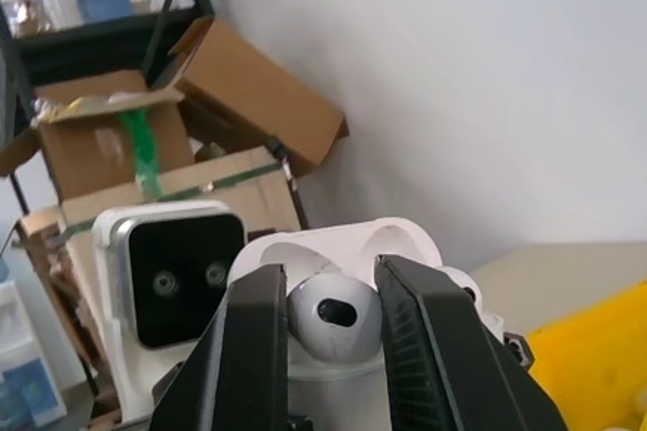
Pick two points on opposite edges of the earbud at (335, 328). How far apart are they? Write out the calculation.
Physical span ≈ 1.5 cm
Opposite edges: (335, 274), (335, 363)
Span in the image = 363 − 274 = 89 px
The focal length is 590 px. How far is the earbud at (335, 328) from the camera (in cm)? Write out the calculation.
Distance from the camera = focal length × physical span ÷ span in the image = 590 × 1.5 ÷ 89 = 9.9 cm
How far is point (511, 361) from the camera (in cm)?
6.8
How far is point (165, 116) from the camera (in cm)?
102.9
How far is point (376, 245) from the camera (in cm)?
12.0
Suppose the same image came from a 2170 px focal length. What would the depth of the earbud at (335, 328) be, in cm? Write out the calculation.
Distance from the camera = focal length × physical span ÷ span in the image = 2170 × 1.5 ÷ 89 = 36.6 cm
